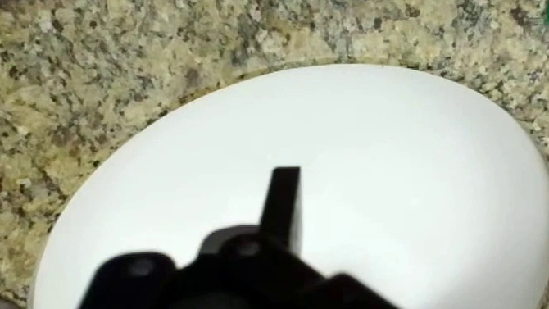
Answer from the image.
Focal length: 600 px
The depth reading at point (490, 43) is 410 millimetres.
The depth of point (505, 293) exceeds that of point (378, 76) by 69 millimetres.
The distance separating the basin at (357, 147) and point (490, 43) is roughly 121 millimetres.
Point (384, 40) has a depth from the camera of 405 millimetres.
